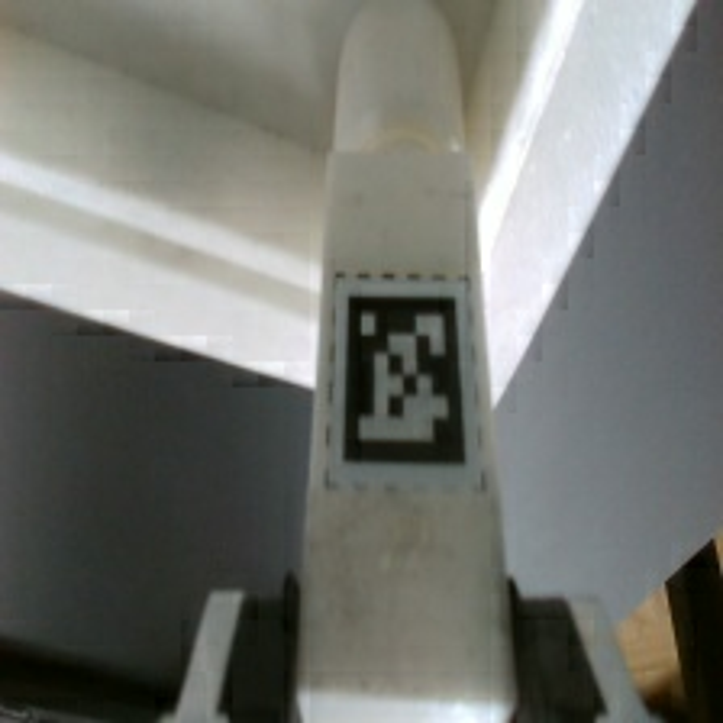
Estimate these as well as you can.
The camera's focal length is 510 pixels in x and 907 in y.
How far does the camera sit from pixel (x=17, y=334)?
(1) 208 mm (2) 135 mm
(1)
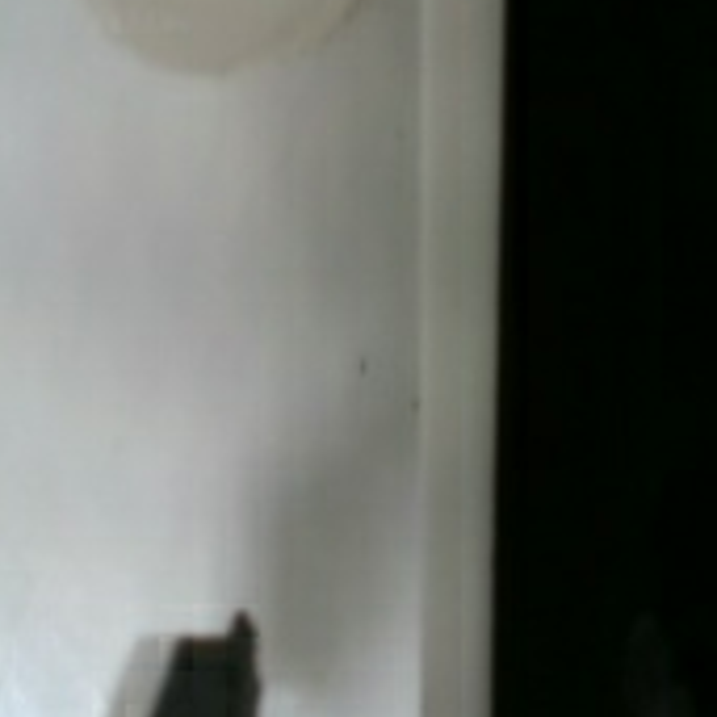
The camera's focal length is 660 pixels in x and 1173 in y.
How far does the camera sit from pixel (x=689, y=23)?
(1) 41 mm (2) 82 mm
(2)
